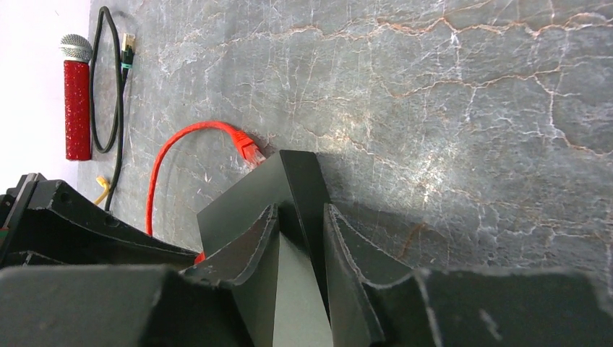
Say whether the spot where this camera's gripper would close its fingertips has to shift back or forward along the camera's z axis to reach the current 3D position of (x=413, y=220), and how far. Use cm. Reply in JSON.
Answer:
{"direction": "back", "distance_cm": 2.0}

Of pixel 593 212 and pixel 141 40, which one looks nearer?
pixel 593 212

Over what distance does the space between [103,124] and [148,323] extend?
60.6 cm

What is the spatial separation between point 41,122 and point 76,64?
0.232 metres

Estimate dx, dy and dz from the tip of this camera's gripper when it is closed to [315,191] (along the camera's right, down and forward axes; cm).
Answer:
(0.6, -0.9, 0.4)

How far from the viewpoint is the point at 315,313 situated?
0.132 meters

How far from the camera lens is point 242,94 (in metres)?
0.220

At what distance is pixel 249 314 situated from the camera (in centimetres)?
6.3

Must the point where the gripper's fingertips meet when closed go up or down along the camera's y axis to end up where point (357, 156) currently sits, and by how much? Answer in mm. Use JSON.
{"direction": "up", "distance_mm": 26}

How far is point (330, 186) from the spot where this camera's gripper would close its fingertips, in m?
0.022

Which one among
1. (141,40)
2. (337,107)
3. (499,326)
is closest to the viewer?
(499,326)

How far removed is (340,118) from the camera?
0.513ft

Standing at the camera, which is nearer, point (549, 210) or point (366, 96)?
point (549, 210)

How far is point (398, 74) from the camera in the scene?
0.133m

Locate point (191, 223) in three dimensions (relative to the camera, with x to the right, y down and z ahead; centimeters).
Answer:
(-10.2, 4.4, 28.1)

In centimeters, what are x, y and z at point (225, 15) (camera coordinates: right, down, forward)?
(-6.1, -12.1, 23.7)

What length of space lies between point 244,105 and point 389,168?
0.401 feet

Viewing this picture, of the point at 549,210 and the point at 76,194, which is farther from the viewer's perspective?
the point at 76,194

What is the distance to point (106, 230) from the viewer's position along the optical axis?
19.8 centimetres

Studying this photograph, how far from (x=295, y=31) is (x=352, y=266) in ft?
0.488

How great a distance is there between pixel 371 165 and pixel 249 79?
11.6 cm

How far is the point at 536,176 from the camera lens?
3.89 inches

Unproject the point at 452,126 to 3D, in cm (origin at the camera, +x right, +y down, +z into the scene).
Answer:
(5.6, -1.8, 11.7)

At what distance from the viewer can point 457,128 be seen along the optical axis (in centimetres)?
11.6

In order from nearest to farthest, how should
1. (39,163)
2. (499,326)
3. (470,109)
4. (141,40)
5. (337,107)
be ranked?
(499,326) → (470,109) → (337,107) → (141,40) → (39,163)

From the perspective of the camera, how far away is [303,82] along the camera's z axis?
175mm
